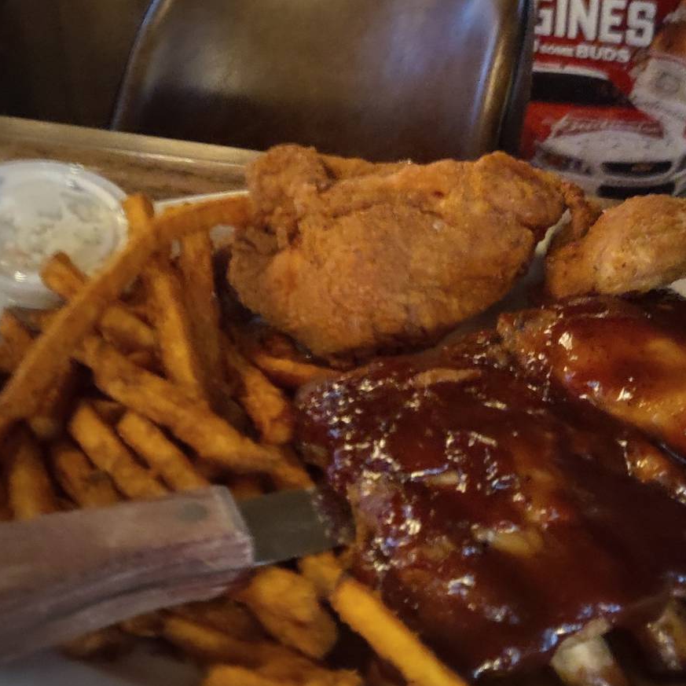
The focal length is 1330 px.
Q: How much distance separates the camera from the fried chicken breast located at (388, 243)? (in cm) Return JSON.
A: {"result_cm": 46.1}
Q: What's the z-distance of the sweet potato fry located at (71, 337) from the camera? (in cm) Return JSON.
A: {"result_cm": 41.1}
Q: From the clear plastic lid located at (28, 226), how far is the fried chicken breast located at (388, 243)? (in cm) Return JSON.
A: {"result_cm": 13.3}
